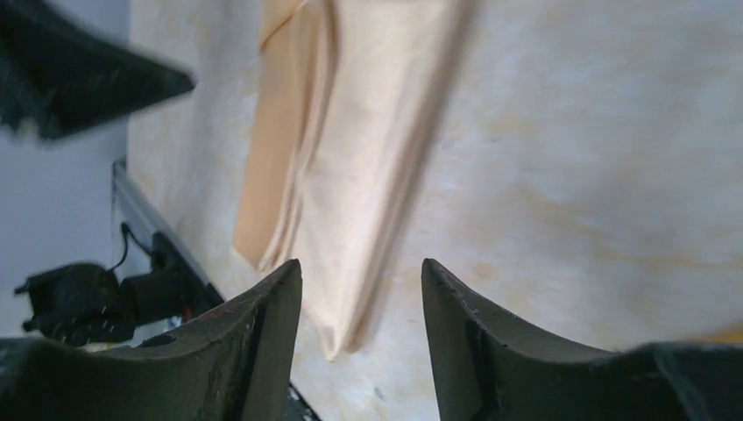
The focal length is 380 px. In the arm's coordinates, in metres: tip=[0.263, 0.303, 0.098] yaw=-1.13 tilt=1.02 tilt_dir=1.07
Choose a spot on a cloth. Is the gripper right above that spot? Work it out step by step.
Cloth: at (344, 113)
Where the gripper would land: (470, 238)
Error right in the picture ≈ -0.097 m
Error up in the picture ≈ 0.077 m
Picture right, in the arm's axes = (cos(yaw), sin(yaw)) = (cos(-1.13), sin(-1.13)) = (0.427, -0.904)
Picture up, in the arm's axes = (-sin(yaw), cos(yaw)) = (0.904, 0.427)
Move = error right * picture right + error up * picture up = -0.097 * (0.427, -0.904) + 0.077 * (0.904, 0.427) = (0.028, 0.121) m
Goal = tip + move = (0.263, 0.303) + (0.028, 0.121) = (0.291, 0.424) m
Length of the move = sqrt(0.028^2 + 0.121^2) = 0.124 m
Lined up (within 0.02 m)? 0.124 >= 0.02, so no
